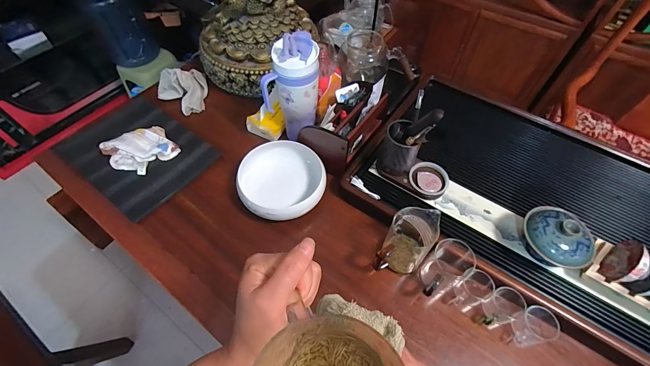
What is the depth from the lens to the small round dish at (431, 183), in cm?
66.6
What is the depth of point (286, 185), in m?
0.64
